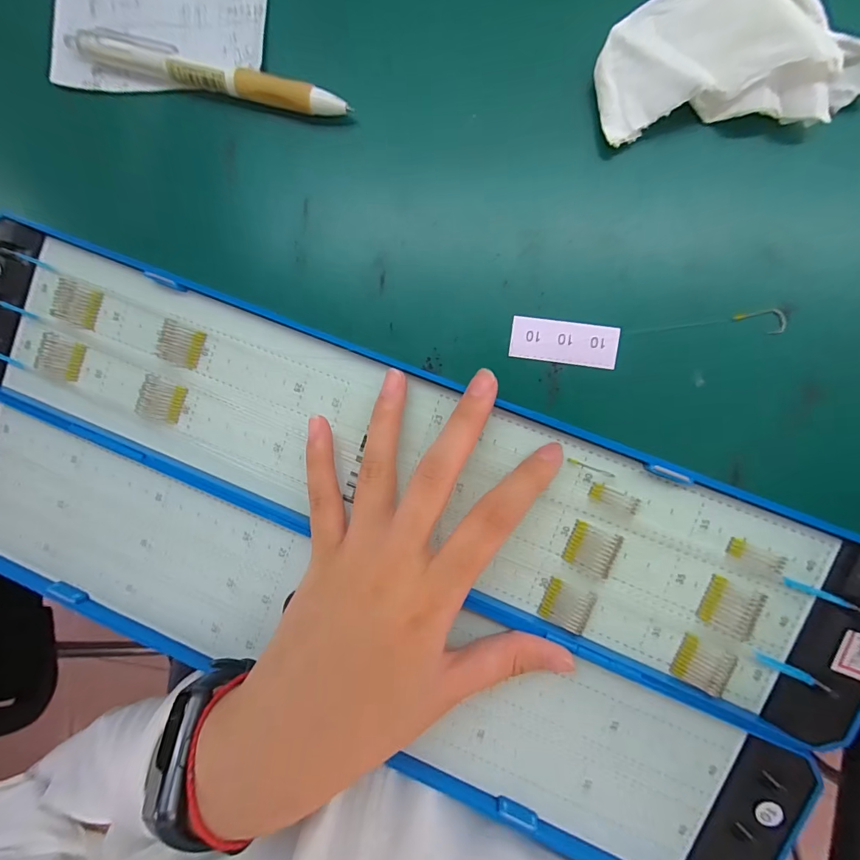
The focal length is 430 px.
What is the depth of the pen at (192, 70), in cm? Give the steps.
Edges: (72, 44), (350, 110)
Physical size parallel to the image plane ≈ 13.3 cm
Size in the image = √((350 − 72)² + (110 − 44)²) = 286 px
Depth = focal length × physical size / size in the image = 430 × 13.3 / 286 = 20.0 cm
